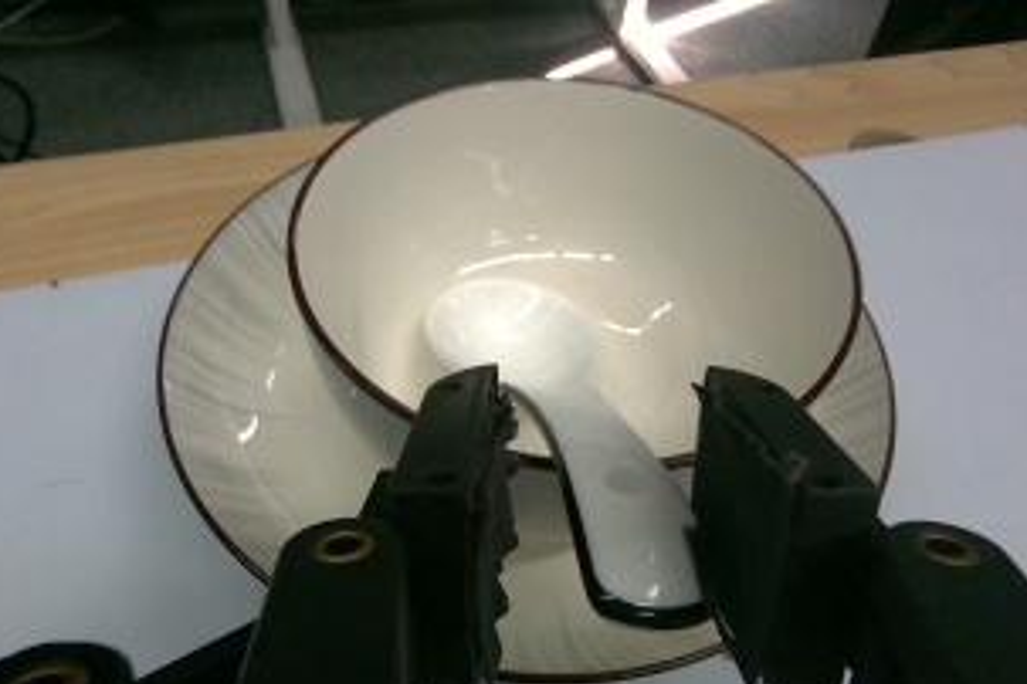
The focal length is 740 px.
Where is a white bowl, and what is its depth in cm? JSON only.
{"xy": [577, 187], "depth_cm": 19.0}
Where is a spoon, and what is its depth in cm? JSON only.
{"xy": [499, 323], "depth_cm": 18.1}
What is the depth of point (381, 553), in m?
0.070
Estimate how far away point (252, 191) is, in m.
0.289
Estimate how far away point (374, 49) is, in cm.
155.0
